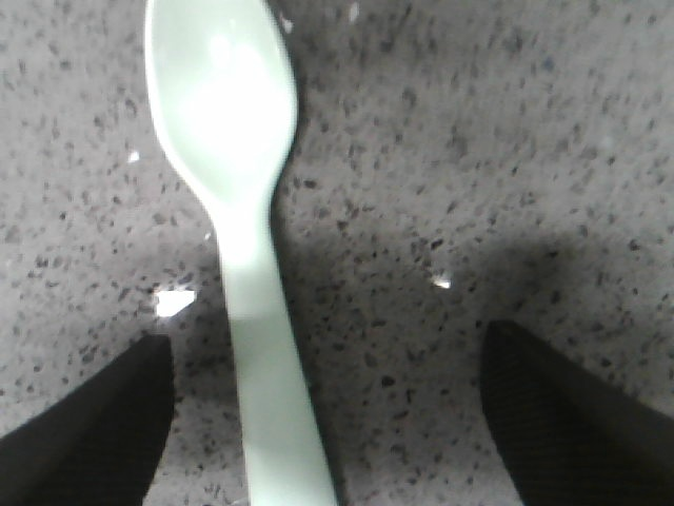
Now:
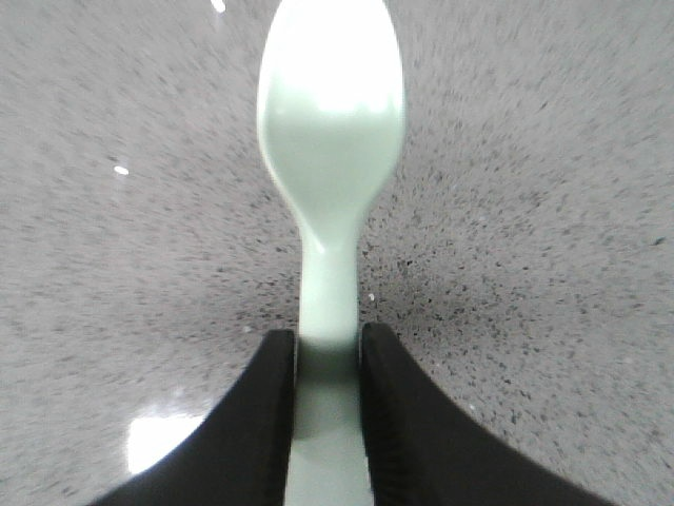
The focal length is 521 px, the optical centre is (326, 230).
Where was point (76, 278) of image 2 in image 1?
out of view
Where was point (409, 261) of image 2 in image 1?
[437, 239]
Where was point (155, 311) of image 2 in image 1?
out of view
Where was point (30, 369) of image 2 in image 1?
out of view
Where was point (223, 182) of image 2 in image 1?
[37, 71]
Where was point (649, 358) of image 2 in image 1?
out of view
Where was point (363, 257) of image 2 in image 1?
[341, 231]
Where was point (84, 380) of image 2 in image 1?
out of view
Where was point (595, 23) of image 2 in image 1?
out of view
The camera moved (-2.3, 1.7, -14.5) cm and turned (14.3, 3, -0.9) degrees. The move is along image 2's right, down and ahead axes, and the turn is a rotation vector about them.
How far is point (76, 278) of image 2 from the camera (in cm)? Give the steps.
Same point in image 1: out of view, so can't triangulate
Estimated depth: about 26.8 cm
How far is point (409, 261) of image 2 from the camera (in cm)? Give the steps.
Same point in image 1: (437, 239)
Lens distortion: small
With the camera's turn undone = (437, 239) rotated by (-14.3, -3, 0.9) degrees = (411, 373)
Disparity in y = 373 - 261 = 112 px
Pixels from centre = 373 - 230 = 143 px
Depth = (focal length * move down - pixels from centre * move ahead) / disparity = (521 * 1.7 - 143 * (-14.5)) / 112 = (885.7 - (-2073.5)) / 112 = 2959.2 / 112 = 26.4 cm
